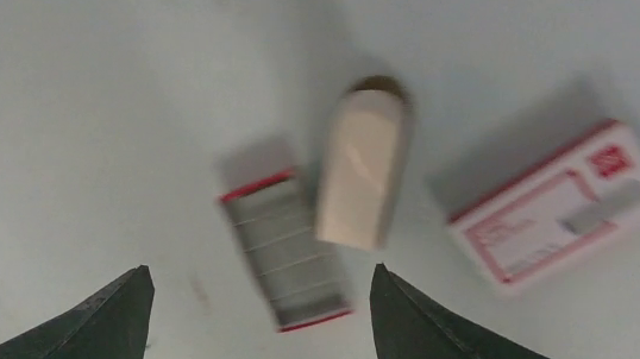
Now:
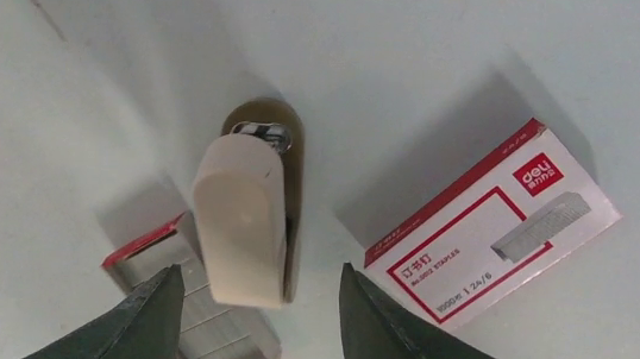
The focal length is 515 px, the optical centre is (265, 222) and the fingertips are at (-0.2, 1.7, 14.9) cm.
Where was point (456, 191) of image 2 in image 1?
[534, 169]
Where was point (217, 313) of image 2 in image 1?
[307, 257]
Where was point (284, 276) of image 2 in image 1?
[381, 226]
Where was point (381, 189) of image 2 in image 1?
[469, 163]
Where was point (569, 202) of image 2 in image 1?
[633, 189]
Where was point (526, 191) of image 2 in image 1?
[596, 175]
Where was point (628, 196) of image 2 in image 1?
out of view
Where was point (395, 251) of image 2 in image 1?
[475, 215]
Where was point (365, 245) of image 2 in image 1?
[449, 209]
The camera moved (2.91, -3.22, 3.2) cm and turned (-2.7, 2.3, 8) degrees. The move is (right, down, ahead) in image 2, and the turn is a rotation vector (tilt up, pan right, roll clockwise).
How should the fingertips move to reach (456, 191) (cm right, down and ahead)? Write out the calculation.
Same point in image 1: (534, 169)
Lens distortion: small
With the camera's turn undone = (534, 169) rotated by (2.7, -2.3, -8) degrees = (499, 111)
Parallax in y = 111 - 191 = -80 px
Pixels from centre = 111 - 222 = -111 px
Depth = (focal length * move down - pixels from centre * move ahead) / parallax = (515 * (-3.22) - (-111) * 3.2) / (-80) = (-1658.3 - (-355.2)) / (-80) = -1303.1 / (-80) = 16.3 cm
Right of the camera = (x - centre x) * depth / focal length = (456 - 265) * 16.3 / 515 = 6.0 cm
Down from the camera = (y - centre y) * depth / focal length = (191 - 222) * 16.3 / 515 = -1.0 cm
From the fingertips = (right, down, depth) - fingertips = (6.0, -1.0, 16.3) - (-0.2, 1.7, 14.9) = (6.2, -2.7, 1.4) cm
Between the fingers? no
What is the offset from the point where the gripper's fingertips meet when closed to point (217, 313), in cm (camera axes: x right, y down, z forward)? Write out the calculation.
Same point in image 1: (307, 257)
Lens distortion: small
With the camera's turn undone = (307, 257) rotated by (2.7, -2.3, -8) degrees = (289, 228)
Parallax in y = 228 - 313 = -85 px
Pixels from centre = 228 - 222 = 6 px
Depth = (focal length * move down - pixels from centre * move ahead) / parallax = (515 * (-3.22) - 6 * 3.2) / (-85) = (-1658.3 - 19.2) / (-85) = -1677.5 / (-85) = 19.7 cm
Right of the camera = (x - centre x) * depth / focal length = (217 - 265) * 19.7 / 515 = -1.8 cm
Down from the camera = (y - centre y) * depth / focal length = (313 - 222) * 19.7 / 515 = 3.5 cm
From the fingertips = (right, down, depth) - fingertips = (-1.8, 3.5, 19.7) - (-0.2, 1.7, 14.9) = (-1.6, 1.8, 4.8) cm
Between the fingers? no
